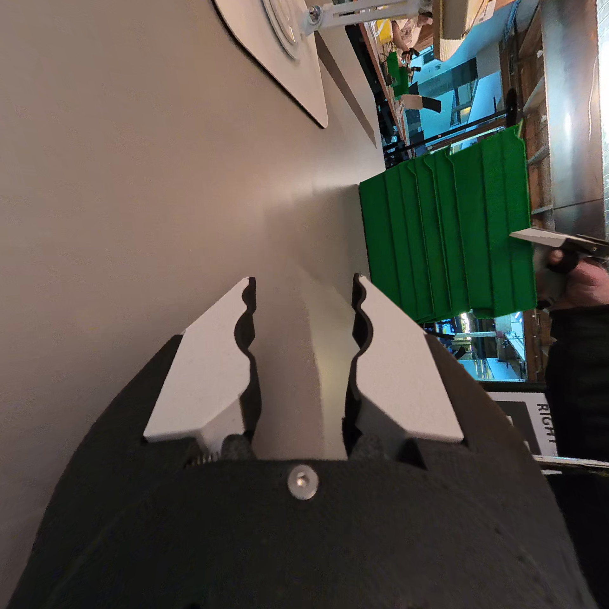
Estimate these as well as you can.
[request] From the camera, how far is the spot at (266, 104) (cm)? No need to be exact.
[reply] 24 cm
[request] Tell me the distance from the viewpoint to the white base plate at pixel (290, 66). (in cm) No need to be exact.
[reply] 29 cm
[request] When you look at this picture and think about how far things are from the camera, which would you say is nearer, the spot at (294, 66) or the spot at (72, 363)?
[reply] The spot at (72, 363)
[request] Where along the depth axis is the spot at (243, 15), counting from the camera (cm)? No need to be exact.
[reply] 22 cm
[request] For the spot at (383, 146) and the spot at (321, 451), which is farther from the camera?
[reply] The spot at (383, 146)
[request] Guess how far the spot at (504, 47) is from the lens. (in cm) No need to be exact.
[reply] 477 cm
